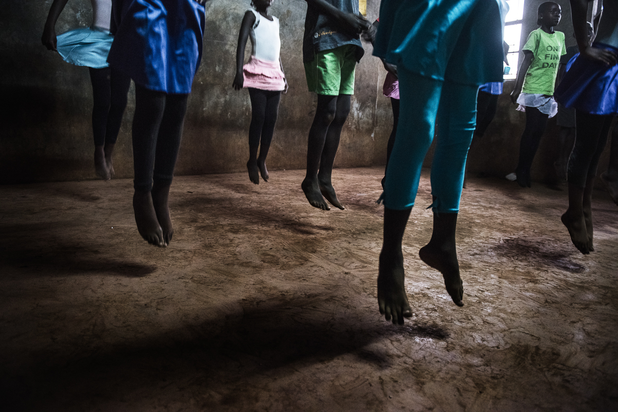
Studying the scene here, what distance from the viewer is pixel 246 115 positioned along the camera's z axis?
184 inches

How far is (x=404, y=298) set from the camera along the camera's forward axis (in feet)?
3.82

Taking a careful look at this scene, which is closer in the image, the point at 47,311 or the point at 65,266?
the point at 47,311

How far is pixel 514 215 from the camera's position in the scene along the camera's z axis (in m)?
3.01

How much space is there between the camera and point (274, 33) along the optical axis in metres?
3.58

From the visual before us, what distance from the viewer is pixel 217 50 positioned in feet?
14.2

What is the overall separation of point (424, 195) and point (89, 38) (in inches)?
116

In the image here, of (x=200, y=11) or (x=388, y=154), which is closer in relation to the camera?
(x=200, y=11)

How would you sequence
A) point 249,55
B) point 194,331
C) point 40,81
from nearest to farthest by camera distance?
point 194,331, point 40,81, point 249,55

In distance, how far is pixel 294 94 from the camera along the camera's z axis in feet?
16.5

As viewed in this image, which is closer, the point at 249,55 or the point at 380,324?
the point at 380,324

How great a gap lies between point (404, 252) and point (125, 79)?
2.33 m

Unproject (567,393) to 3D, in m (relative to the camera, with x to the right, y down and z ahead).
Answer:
(0.59, 0.43, 0.93)

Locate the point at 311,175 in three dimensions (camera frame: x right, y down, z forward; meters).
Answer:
(0.01, -0.20, 2.58)

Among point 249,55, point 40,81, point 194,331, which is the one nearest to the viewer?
point 194,331

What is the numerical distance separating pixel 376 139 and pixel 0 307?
534cm

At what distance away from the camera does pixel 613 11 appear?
181 cm

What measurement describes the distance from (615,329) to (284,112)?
166 inches

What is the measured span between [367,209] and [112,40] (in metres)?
2.30

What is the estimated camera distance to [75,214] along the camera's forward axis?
2451mm

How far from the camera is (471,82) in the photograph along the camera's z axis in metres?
1.25

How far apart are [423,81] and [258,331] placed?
865mm

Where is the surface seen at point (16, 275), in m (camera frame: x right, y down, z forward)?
(-1.06, 0.25, 1.47)
